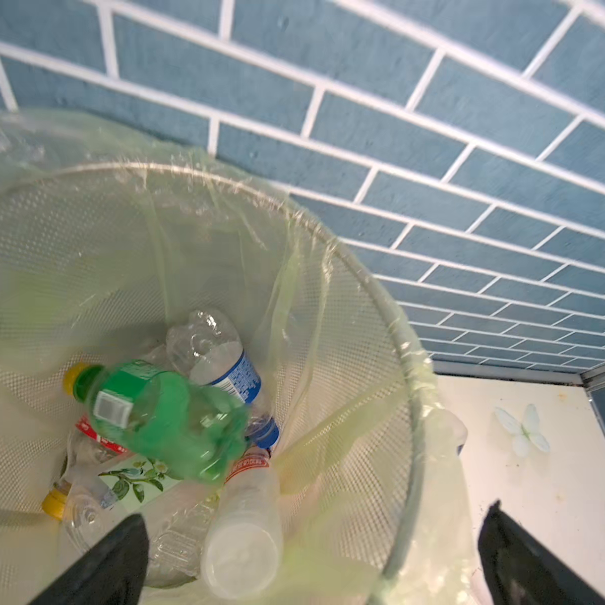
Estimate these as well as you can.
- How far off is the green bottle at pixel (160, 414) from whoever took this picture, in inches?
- 10.0 in.
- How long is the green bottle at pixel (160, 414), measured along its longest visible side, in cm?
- 14.8 cm.
